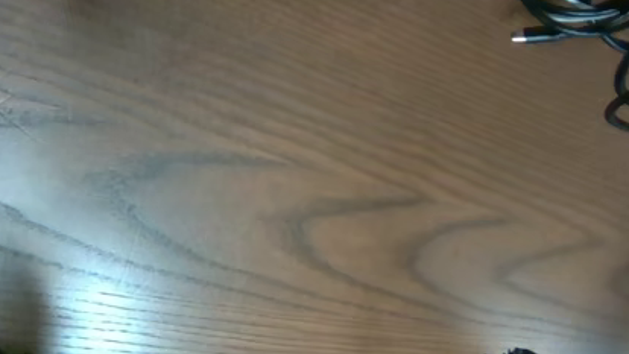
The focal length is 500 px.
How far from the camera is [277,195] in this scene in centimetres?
29.8

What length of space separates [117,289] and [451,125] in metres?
0.234

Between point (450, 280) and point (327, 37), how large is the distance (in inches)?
8.21

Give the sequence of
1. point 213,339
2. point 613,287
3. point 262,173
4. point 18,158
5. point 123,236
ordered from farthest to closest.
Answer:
point 613,287 → point 213,339 → point 262,173 → point 123,236 → point 18,158

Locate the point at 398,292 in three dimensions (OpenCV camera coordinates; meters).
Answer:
(0.060, 0.084, 0.365)

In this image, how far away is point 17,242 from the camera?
0.792 feet

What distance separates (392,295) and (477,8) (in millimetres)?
198

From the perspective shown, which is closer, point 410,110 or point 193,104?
point 193,104

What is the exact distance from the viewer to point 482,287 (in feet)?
1.313

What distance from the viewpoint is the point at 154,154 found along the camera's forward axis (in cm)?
25.9

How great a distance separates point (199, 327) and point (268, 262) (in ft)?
0.198

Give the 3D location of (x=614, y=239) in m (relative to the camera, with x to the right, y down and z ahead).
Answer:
(0.255, 0.054, 0.448)

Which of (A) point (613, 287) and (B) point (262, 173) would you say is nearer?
(B) point (262, 173)

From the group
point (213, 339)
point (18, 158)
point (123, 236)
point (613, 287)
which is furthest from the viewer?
point (613, 287)

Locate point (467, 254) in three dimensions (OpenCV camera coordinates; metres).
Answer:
(0.113, 0.058, 0.381)

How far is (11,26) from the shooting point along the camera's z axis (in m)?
0.214

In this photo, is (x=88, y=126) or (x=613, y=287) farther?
(x=613, y=287)

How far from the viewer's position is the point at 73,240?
25.4cm

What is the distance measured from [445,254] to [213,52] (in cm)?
22.4

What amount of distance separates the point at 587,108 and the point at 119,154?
12.97 inches

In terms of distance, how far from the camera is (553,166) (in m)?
0.389

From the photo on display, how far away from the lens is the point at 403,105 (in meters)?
0.316

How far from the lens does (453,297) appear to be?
39.0 cm
